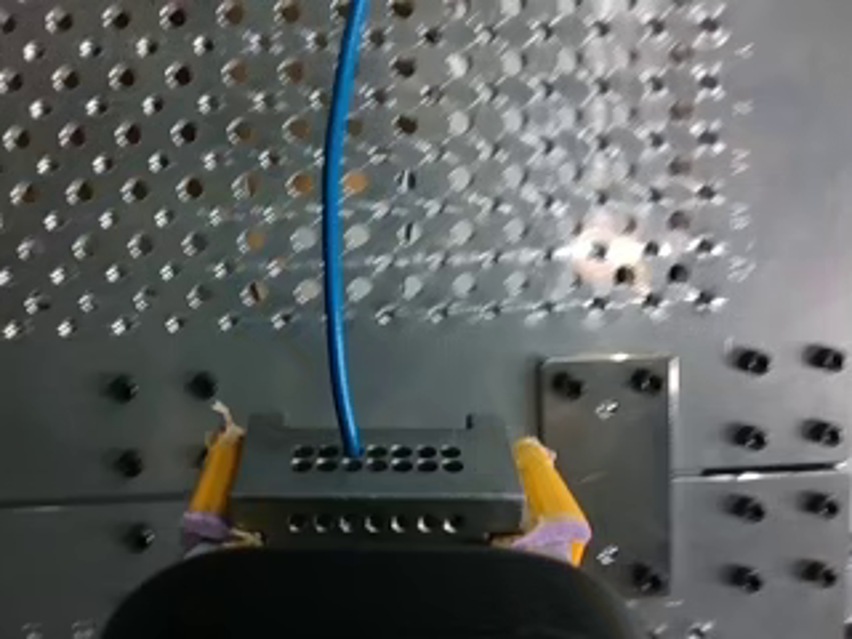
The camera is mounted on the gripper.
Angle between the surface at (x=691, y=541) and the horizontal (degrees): 0
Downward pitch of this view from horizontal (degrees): 80
